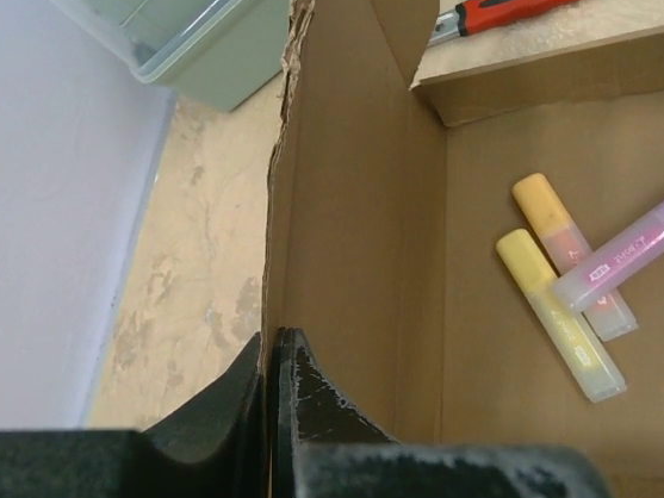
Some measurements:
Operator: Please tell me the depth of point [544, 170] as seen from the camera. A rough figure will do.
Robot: 37 centimetres.
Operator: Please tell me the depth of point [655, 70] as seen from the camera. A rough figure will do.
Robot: 33 centimetres.
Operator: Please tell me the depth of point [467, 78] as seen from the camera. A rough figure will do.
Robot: 36 centimetres.
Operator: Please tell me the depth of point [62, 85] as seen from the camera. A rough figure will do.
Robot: 53 centimetres.
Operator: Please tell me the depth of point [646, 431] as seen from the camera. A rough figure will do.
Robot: 31 centimetres.
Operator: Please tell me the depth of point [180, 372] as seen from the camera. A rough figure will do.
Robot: 50 centimetres.
